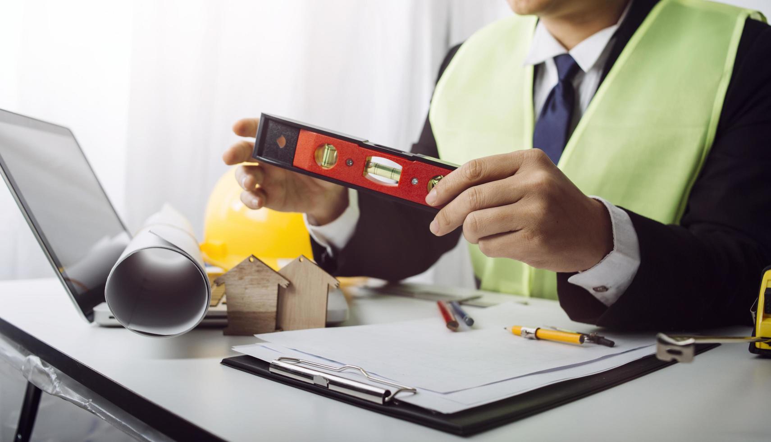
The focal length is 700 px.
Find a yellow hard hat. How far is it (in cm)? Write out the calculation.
Location: (249, 230)
Opposite edges: (205, 215), (312, 252)
Apparent size = √((312 - 205)² + (252 - 215)²) = 113 px
Physical size ≈ 16.4 cm
Distance from the camera = focal length · physical size / apparent size = 700 · 16.4 / 113 = 101.6 cm
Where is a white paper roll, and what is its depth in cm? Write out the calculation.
Location: (160, 278)
Opposite edges: (149, 335), (171, 207)
Apparent size = √((171 - 149)² + (335 - 207)²) = 130 px
Physical size ≈ 11.9 cm
Distance from the camera = focal length · physical size / apparent size = 700 · 11.9 / 130 = 64.1 cm
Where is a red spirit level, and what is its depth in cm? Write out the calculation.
Location: (348, 159)
Opposite edges: (257, 135), (435, 183)
Apparent size = √((435 - 257)² + (183 - 135)²) = 184 px
Physical size ≈ 17.3 cm
Distance from the camera = focal length · physical size / apparent size = 700 · 17.3 / 184 = 65.8 cm
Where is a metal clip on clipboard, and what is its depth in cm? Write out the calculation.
Location: (336, 380)
Opposite edges: (271, 363), (416, 391)
Apparent size = √((416 - 271)² + (391 - 363)²) = 148 px
Physical size ≈ 10.8 cm
Distance from the camera = focal length · physical size / apparent size = 700 · 10.8 / 148 = 51.1 cm
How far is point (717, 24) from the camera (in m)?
1.030
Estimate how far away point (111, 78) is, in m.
1.299
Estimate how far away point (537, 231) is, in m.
0.614
